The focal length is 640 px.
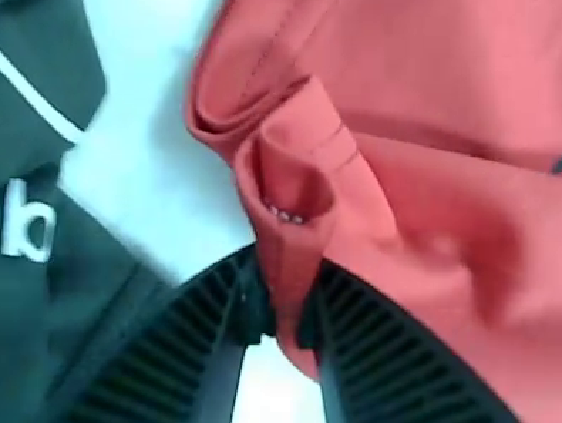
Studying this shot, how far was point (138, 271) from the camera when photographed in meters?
0.154

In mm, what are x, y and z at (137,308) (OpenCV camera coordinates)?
(-32, 22, 150)

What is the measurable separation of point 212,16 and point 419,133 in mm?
55

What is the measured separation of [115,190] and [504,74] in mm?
95

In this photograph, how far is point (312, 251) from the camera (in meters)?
0.123

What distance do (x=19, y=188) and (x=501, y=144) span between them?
0.108 m

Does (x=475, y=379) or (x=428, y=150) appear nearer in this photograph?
(x=475, y=379)

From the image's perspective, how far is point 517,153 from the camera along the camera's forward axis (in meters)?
0.147

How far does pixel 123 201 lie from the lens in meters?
0.158

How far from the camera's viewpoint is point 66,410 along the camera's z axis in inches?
3.53

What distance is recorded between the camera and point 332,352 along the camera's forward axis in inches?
4.05

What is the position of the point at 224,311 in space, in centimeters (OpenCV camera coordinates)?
(-1.0, 1.7, 11.3)

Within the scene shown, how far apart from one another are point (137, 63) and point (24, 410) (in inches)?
3.06

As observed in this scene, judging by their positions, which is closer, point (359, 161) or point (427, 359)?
point (427, 359)

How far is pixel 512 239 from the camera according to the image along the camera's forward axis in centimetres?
14.7

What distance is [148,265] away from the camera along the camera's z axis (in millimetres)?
162

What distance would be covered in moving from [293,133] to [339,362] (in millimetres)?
54

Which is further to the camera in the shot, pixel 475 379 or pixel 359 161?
pixel 359 161

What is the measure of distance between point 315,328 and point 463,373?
3.3 centimetres

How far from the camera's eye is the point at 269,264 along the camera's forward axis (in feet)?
0.415

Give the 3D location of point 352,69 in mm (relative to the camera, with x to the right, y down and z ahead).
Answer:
(16, -32, 144)
